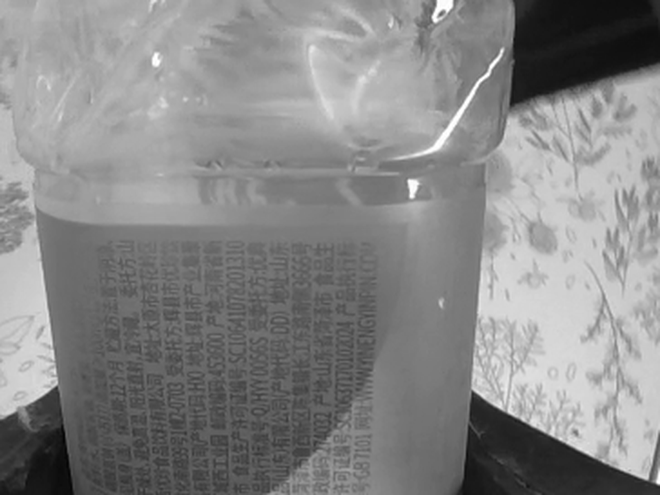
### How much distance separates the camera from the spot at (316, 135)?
roughly 2.6 inches

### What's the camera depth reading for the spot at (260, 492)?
roughly 2.9 inches

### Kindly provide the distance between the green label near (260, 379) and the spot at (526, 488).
roughly 1.2 inches

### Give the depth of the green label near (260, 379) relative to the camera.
roughly 2.8 inches

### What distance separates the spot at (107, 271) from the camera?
roughly 2.7 inches

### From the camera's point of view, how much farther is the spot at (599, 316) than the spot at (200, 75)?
roughly 14.6 inches

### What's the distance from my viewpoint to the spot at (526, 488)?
roughly 3.0 inches

